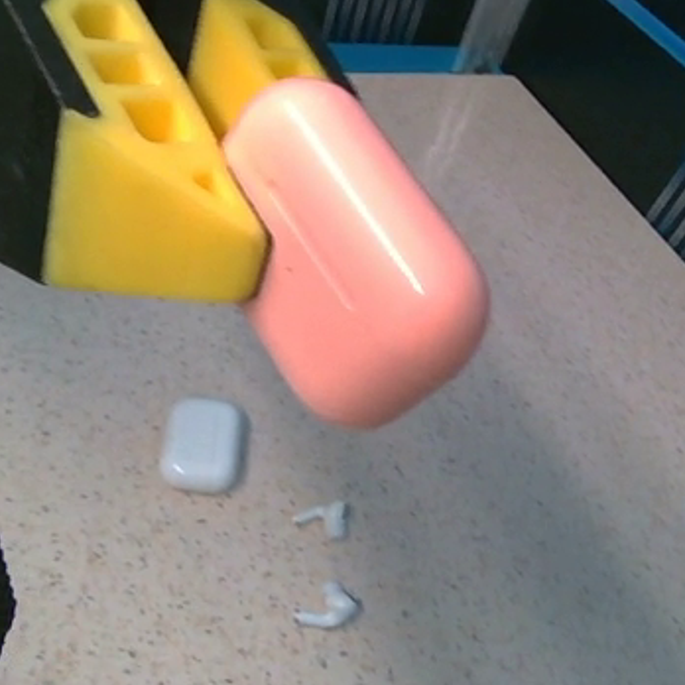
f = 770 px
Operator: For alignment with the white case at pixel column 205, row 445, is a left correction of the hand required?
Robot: yes
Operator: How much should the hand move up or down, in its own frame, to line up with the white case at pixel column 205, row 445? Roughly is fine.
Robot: down by 204 mm
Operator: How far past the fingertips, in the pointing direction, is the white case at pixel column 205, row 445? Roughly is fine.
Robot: 283 mm
